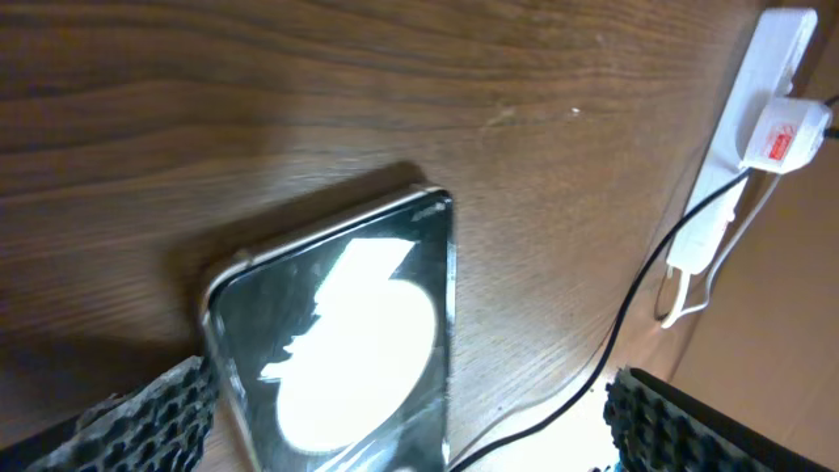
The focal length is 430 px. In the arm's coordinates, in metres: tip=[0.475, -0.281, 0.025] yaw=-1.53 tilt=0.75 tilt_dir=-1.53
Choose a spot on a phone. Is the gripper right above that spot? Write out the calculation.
Phone: at (328, 302)
Where the gripper would land: (345, 328)
Error right in the picture: about -0.005 m
Error up in the picture: about 0.010 m
Picture right, in the arm's axes = (cos(yaw), sin(yaw)) = (cos(-1.53), sin(-1.53)) = (0.041, -0.999)
Picture up, in the arm's axes = (-sin(yaw), cos(yaw)) = (0.999, 0.041)
Move = error right * picture right + error up * picture up = -0.005 * (0.041, -0.999) + 0.010 * (0.999, 0.041) = (0.010, 0.005) m
Goal = tip + move = (0.475, -0.281) + (0.010, 0.005) = (0.485, -0.276) m
Distance to move = sqrt(0.010^2 + 0.005^2) = 0.011 m
Lined up (within 0.02 m)? 0.011 < 0.02, so yes
